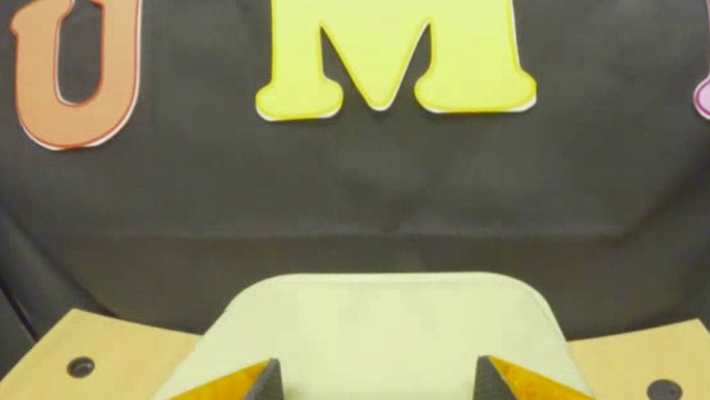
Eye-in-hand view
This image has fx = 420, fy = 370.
Q1. Need depth of the pale green plastic garbage bin seen at (379, 382) from the camera.
A: 31.1 cm B: 18.4 cm C: 10.9 cm D: 6.5 cm
A1. B

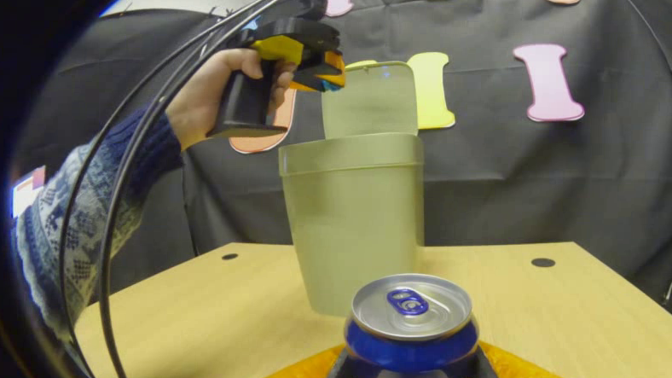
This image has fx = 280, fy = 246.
Q2. Need depth of the bin seen at (352, 227) from the camera.
A: 36.3 cm B: 20.7 cm
A2. A

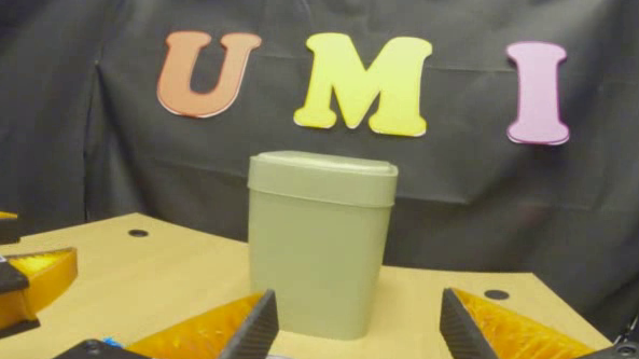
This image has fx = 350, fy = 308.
Q3. Need depth of the spot at pixel (565, 236) from the camera.
A: 235.6 cm B: 71.2 cm C: 129.5 cm D: 39.2 cm
A3. B

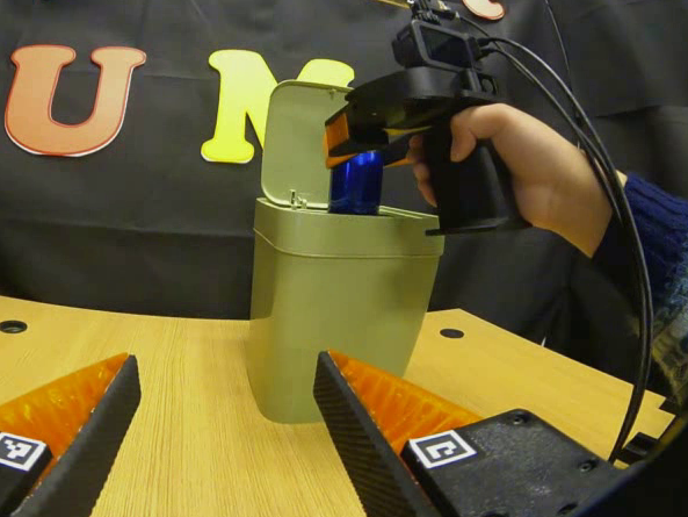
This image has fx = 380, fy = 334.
Q4. Need depth of the open bin seen at (339, 310) from the camera.
A: 25.2 cm B: 60.6 cm C: 39.0 cm
A4. C

